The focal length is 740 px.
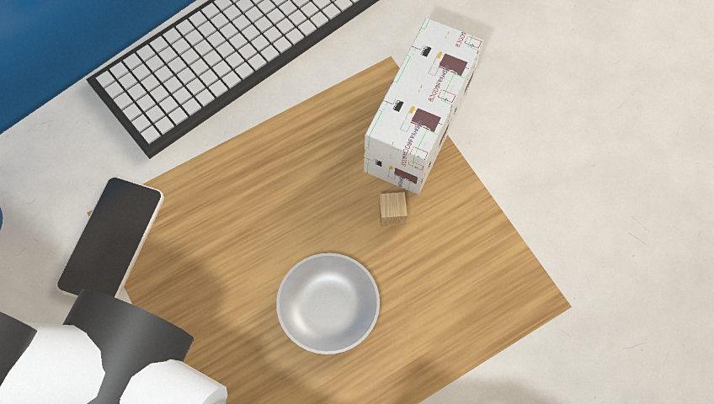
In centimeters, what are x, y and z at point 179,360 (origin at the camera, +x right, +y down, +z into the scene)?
(-11.2, 10.1, 47.1)

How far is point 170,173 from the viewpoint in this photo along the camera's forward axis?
0.849 metres

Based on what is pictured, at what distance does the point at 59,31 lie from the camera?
895 millimetres

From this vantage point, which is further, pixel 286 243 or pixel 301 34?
pixel 301 34

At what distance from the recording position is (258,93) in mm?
889

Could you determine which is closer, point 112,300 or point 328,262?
point 112,300

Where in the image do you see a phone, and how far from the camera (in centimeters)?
[111,238], 81.1 centimeters

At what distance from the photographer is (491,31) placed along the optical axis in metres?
0.924

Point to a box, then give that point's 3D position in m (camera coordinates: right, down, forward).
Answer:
[421,105], at (0.067, -0.101, 0.778)

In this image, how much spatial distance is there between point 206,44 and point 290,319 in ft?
1.157

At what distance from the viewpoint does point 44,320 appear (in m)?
0.786

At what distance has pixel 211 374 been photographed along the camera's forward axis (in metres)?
0.765

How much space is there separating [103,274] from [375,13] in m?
0.452

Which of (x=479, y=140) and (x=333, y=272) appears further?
(x=479, y=140)

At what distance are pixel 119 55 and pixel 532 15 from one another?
51.3cm

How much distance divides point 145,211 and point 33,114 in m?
0.195

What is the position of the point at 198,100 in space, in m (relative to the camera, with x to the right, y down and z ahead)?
(-0.185, -0.119, 0.869)

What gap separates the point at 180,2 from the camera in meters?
1.011

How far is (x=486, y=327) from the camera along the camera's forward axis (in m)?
0.784
